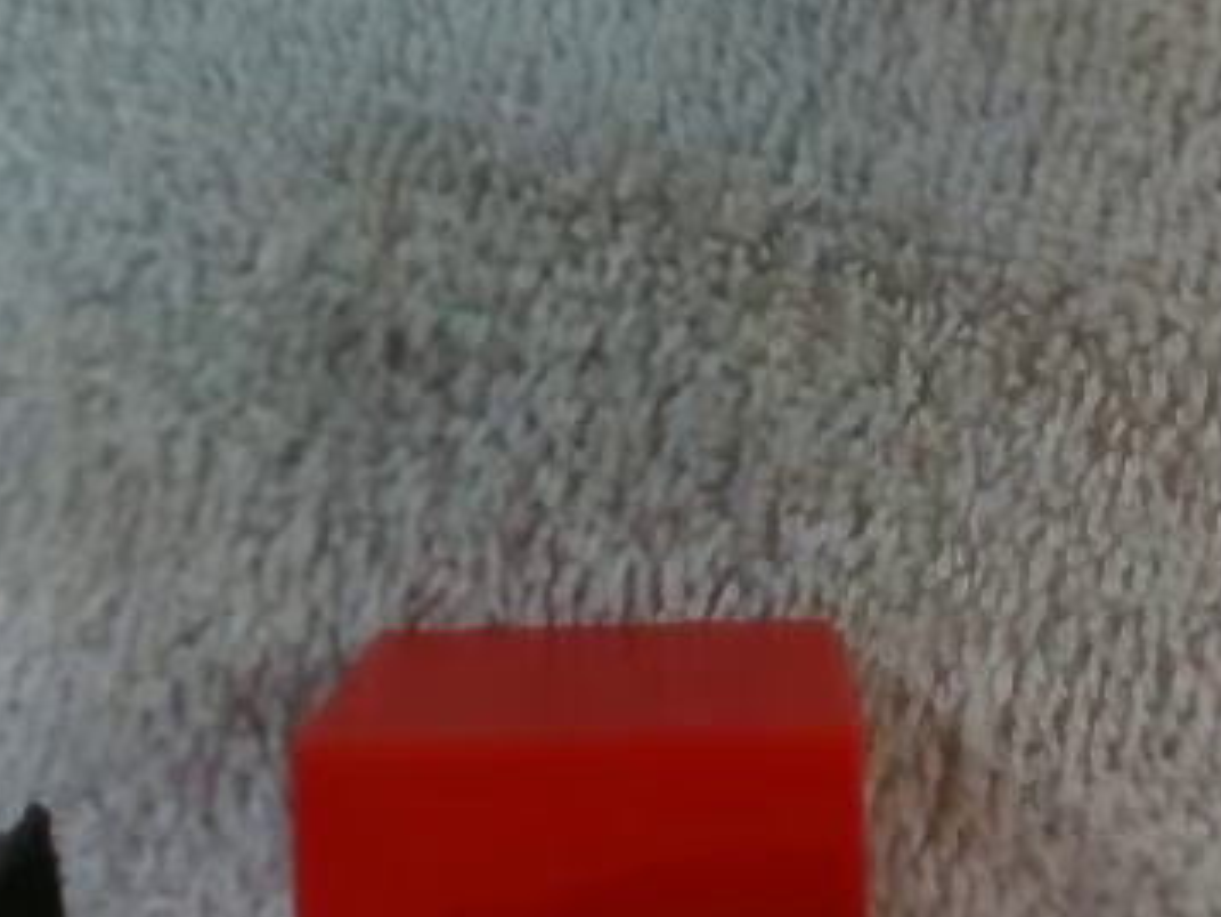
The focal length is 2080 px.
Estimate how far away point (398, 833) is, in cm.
12.4
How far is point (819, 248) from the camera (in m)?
0.18
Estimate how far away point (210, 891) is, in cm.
18.2
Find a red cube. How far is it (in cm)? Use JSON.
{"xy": [583, 881], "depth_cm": 12.3}
